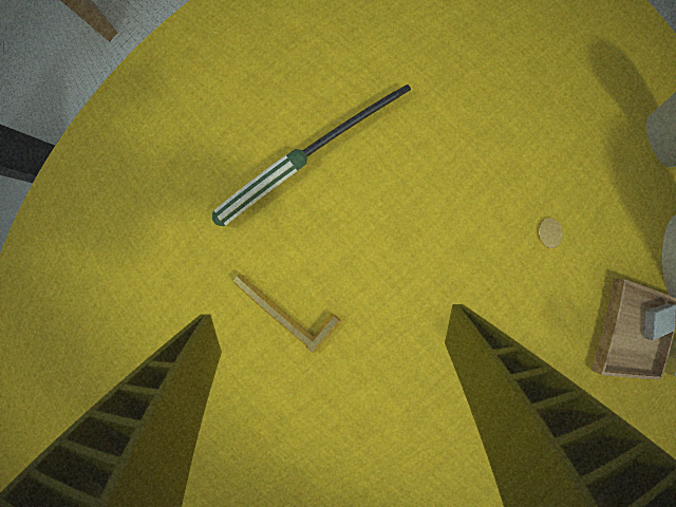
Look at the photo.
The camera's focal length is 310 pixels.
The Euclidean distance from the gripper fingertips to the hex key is 4 inches.
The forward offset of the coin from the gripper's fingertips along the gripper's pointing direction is 3 inches.
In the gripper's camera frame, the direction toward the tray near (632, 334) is down.
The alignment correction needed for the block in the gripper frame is 10 inches right and 2 inches down.
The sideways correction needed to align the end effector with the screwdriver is 1 inch left.
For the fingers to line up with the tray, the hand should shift 9 inches right.
